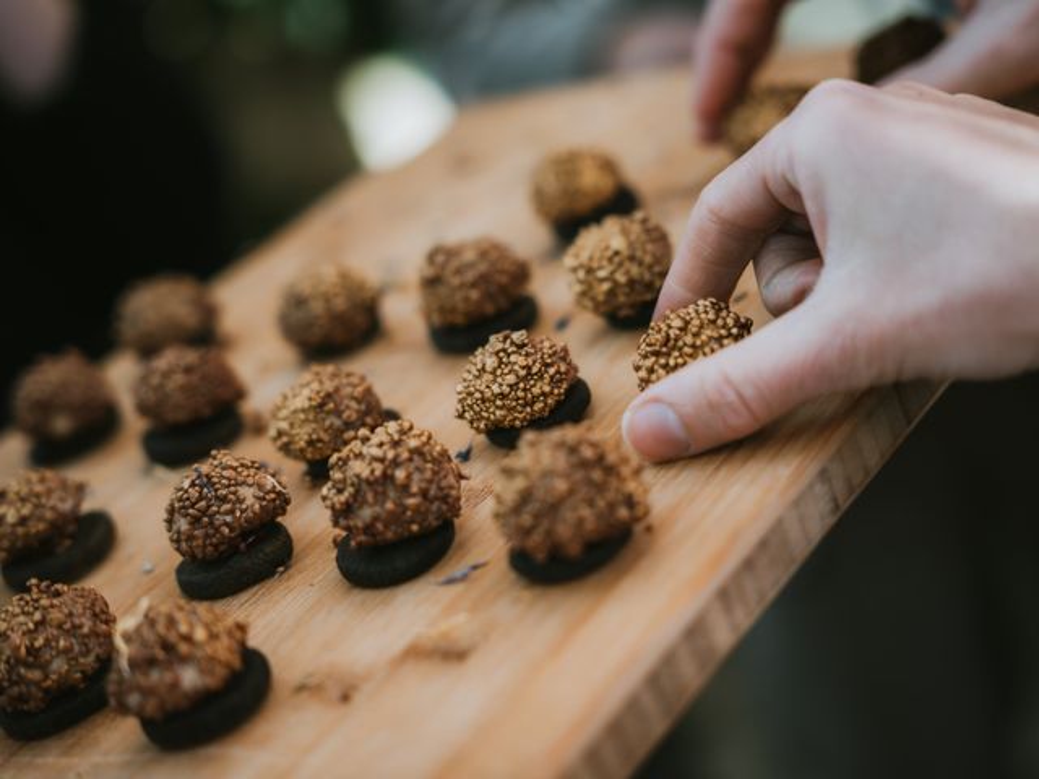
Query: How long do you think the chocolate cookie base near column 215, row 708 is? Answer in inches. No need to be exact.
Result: 1 in
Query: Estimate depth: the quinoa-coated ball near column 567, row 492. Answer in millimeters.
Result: 365 mm
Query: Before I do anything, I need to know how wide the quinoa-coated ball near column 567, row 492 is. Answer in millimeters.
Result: 32 mm
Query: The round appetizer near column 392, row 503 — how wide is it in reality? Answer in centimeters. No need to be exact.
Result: 3 cm
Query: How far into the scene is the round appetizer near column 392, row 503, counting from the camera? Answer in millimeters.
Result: 392 mm
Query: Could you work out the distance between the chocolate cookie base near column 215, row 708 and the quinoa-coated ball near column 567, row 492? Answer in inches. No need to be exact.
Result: 4 in
